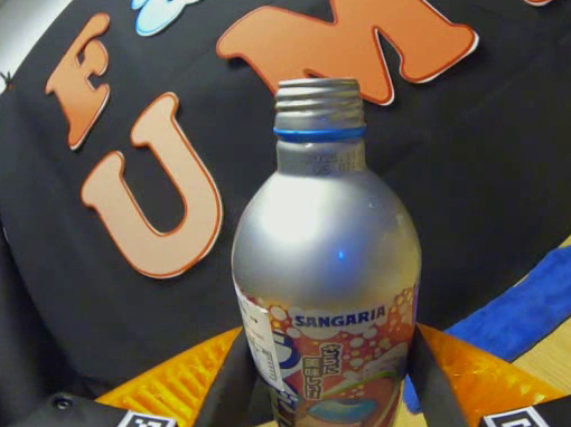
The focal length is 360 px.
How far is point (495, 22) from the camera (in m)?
0.518
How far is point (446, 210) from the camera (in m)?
0.497
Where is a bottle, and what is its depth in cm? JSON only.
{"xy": [326, 258], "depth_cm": 9.1}
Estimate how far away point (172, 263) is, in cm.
54.9
